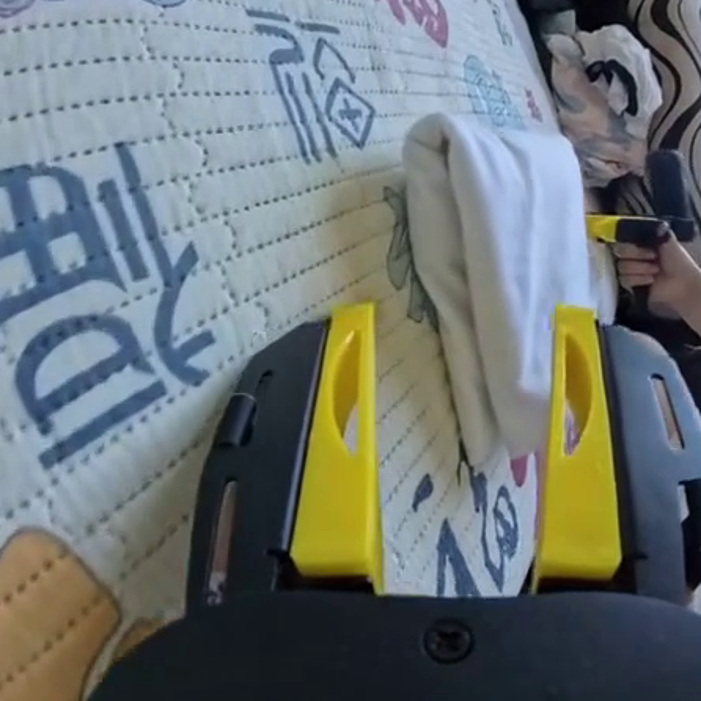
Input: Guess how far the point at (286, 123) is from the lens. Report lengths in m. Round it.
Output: Depth: 0.16 m.
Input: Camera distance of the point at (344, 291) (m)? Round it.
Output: Estimated at 0.17 m.
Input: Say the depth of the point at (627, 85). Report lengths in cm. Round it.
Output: That's 53 cm.
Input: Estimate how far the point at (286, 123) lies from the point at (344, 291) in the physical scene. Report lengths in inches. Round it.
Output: My estimate is 3 in.
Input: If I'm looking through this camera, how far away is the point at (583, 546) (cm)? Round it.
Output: Roughly 6 cm from the viewpoint.
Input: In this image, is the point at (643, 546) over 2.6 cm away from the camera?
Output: Yes.
